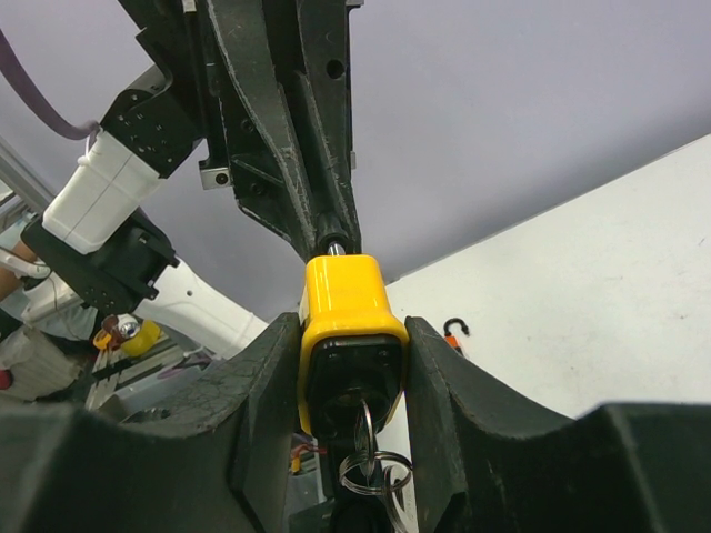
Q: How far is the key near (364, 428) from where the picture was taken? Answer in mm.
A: About 125 millimetres
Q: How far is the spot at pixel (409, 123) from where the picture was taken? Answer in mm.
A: About 735 millimetres
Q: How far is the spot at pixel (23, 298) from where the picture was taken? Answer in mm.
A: About 1400 millimetres
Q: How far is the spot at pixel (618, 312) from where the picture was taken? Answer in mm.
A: About 626 millimetres
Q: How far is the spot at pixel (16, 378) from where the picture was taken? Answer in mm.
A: About 2337 millimetres
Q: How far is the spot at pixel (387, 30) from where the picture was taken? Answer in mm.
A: About 649 millimetres
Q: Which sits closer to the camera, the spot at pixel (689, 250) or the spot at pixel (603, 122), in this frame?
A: The spot at pixel (689, 250)
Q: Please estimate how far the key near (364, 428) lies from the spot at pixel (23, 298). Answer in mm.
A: About 1601 millimetres
